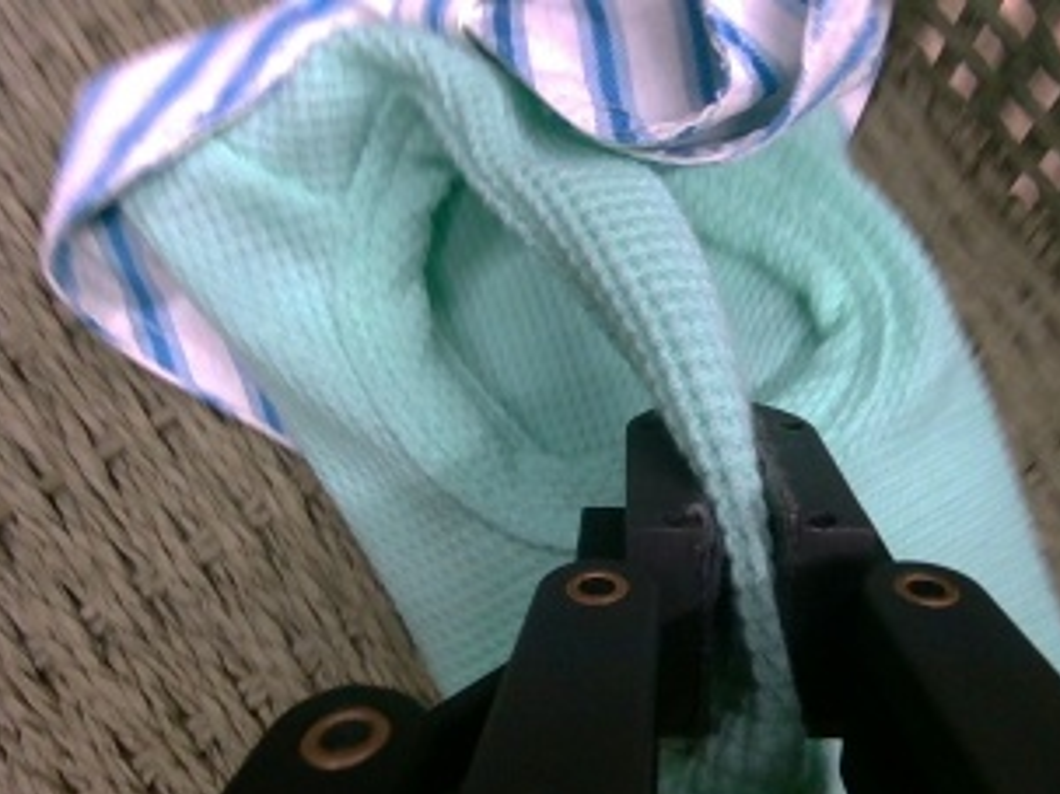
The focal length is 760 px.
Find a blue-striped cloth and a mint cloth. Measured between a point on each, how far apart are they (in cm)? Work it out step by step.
Blue-striped cloth: at (680, 78), depth ~ 13.3 cm
Mint cloth: at (481, 288), depth ~ 12.5 cm
Gap across the image ~ 5.1 cm
Depth gap = 13.3 - 12.5 = 0.8 cm
Straight-line distance = sqrt(gap across the image**2 + depth gap**2) = sqrt(5.1**2 + 0.8**2) = 5.2 cm
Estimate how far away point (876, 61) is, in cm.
15.2
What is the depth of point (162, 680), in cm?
13.1
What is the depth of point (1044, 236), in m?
0.15
